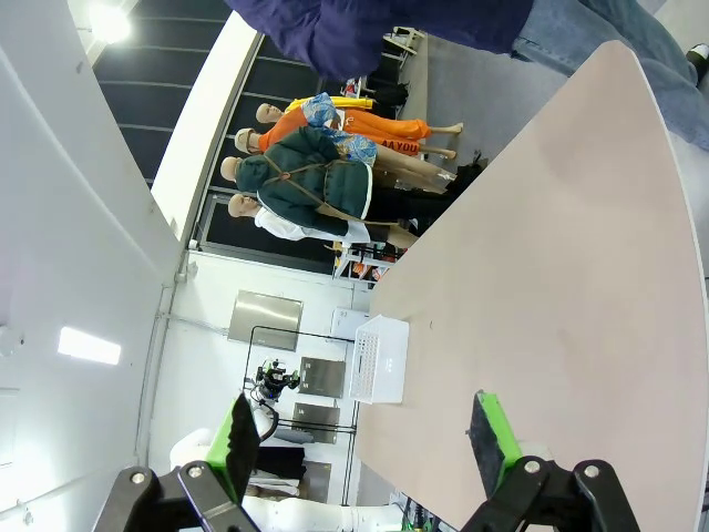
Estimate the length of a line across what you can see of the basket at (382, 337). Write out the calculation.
Physical span ≈ 20.1 cm
Edges: (375, 403), (383, 317)
Span in the image = √((383 − 375)² + (403 − 317)²) = 86 px
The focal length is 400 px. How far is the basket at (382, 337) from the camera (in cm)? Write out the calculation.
Distance from the camera = focal length × physical span ÷ span in the image = 400 × 20.1 ÷ 86 = 93.5 cm
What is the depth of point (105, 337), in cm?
264.4
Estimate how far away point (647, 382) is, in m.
0.27
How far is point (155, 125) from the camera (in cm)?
436.7
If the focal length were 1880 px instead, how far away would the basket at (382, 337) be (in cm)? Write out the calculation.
Distance from the camera = focal length × physical span ÷ span in the image = 1880 × 20.1 ÷ 86 = 439.4 cm
